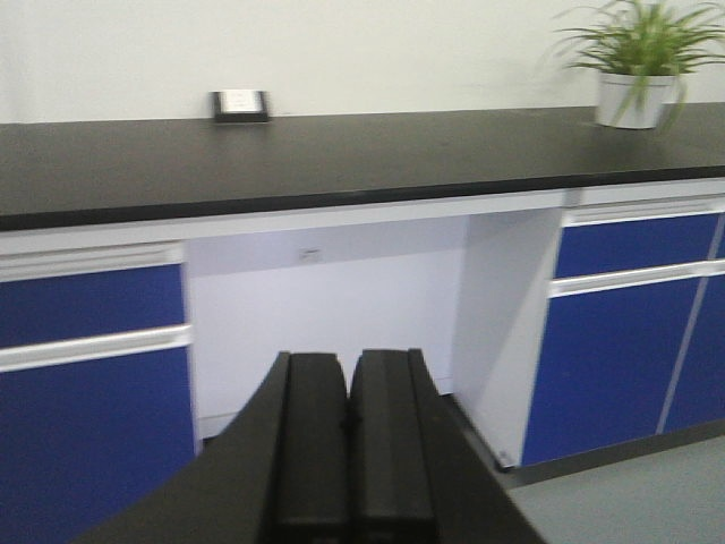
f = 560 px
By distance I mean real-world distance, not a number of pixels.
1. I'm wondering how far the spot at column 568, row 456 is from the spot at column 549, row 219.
Just about 58.8 cm.
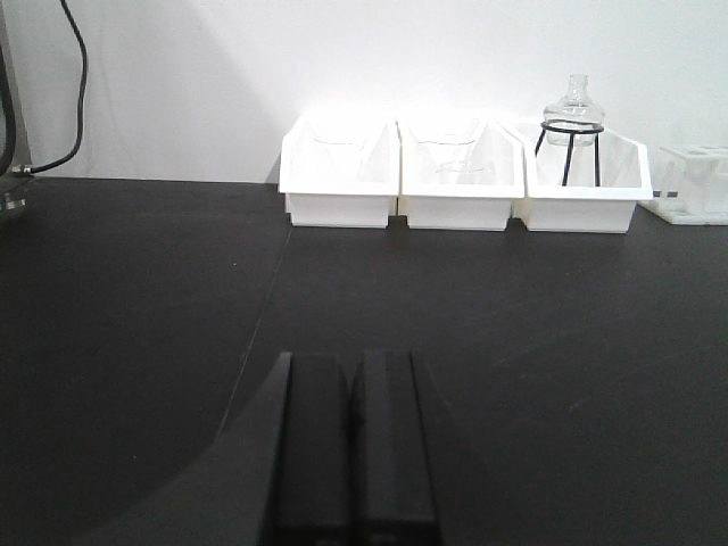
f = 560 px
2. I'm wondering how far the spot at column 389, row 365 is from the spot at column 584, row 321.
Just about 46.4 cm.
